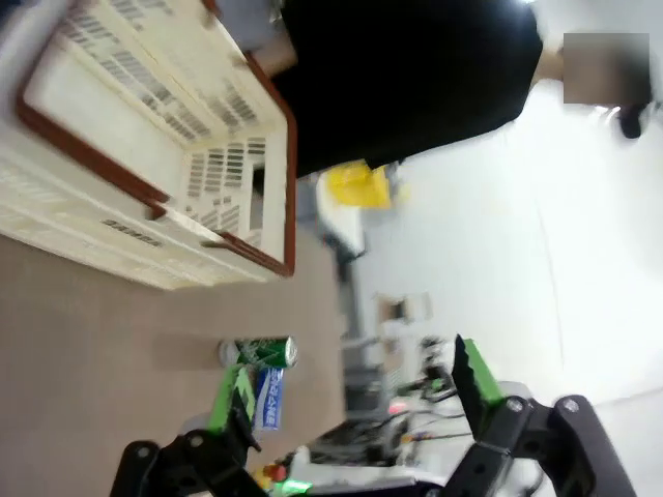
Width across the green can, please. No need to be exact. -> 5 cm.
I'm trying to tell which is farther from the camera, the green can or the basket at pixel [141, 124]. -> The green can.
